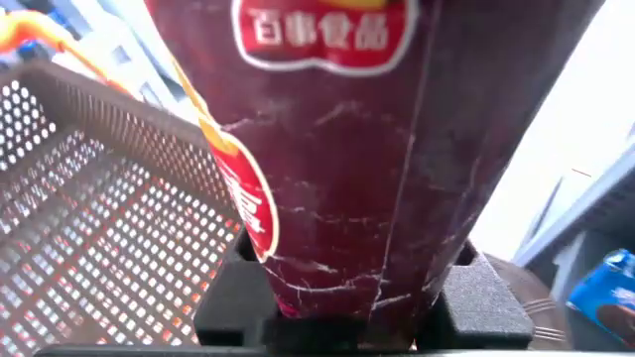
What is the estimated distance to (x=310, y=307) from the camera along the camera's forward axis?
0.228ft

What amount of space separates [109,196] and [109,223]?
0.030m

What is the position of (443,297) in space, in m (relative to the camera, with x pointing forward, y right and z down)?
(0.073, 0.028, 0.026)

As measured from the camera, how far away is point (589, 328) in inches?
17.93

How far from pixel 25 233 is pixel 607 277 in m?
0.686

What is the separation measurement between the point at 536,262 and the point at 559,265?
0.103 metres

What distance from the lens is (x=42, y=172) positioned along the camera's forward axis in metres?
0.340

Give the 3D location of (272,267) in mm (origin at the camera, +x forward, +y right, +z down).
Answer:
(63, -9, 17)

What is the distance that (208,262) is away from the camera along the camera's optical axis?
28.7 cm

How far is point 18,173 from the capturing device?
1.110 ft

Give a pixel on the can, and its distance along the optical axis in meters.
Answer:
[346, 149], 0.041 meters

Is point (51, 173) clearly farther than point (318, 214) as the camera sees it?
Yes

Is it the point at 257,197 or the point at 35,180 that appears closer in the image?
the point at 257,197

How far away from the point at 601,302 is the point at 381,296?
56.0 cm

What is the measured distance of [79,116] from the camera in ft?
1.125

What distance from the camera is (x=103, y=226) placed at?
0.311 meters

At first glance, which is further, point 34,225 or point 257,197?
point 34,225

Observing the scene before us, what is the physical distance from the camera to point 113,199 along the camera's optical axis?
32.5cm
